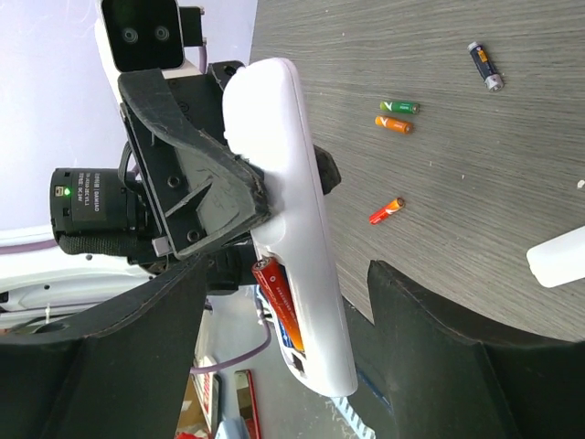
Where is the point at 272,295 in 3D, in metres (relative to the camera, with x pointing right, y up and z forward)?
(-0.008, -0.031, 0.145)

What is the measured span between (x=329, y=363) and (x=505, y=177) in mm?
196

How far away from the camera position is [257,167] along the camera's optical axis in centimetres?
12.9

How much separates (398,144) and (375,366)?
224mm

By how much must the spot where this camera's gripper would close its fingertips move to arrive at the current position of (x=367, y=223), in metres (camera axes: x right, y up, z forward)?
(0.081, 0.013, 0.231)

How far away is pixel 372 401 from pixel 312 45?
0.436m

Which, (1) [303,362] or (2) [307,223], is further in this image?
(1) [303,362]

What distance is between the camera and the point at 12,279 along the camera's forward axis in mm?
335

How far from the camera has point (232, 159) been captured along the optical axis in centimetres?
13.3

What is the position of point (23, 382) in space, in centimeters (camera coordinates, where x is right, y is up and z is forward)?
(-3.9, -2.4, 5.2)

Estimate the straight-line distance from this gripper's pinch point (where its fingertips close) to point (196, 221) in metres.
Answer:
0.058

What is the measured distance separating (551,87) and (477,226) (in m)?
0.104

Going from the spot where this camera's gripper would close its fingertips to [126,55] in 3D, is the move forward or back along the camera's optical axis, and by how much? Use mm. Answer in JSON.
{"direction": "forward", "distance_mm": 55}

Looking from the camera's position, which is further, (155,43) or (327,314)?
(155,43)

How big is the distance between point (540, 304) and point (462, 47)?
202 mm

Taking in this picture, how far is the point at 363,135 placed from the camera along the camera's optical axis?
386 mm

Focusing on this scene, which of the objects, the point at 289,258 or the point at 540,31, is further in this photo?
the point at 540,31

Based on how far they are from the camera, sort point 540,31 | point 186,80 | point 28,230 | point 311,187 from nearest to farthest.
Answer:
point 311,187, point 186,80, point 540,31, point 28,230

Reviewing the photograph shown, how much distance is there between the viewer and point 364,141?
0.385 m

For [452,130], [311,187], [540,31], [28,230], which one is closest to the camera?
[311,187]

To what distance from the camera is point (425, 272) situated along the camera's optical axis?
315mm

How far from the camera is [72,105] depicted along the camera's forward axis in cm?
61.4

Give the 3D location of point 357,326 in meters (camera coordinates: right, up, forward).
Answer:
(0.070, -0.117, 0.392)

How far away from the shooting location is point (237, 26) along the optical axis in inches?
26.51

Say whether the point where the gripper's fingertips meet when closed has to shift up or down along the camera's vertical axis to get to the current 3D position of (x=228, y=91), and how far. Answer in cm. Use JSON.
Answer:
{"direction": "up", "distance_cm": 6.5}

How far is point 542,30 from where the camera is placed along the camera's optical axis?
0.234 m

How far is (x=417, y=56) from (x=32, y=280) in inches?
16.65
